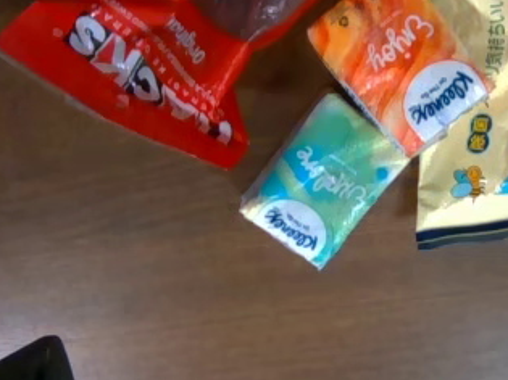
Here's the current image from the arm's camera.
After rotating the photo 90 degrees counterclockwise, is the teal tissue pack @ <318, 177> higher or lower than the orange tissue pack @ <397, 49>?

Lower

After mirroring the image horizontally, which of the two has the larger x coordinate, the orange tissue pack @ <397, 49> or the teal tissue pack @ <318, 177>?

The teal tissue pack

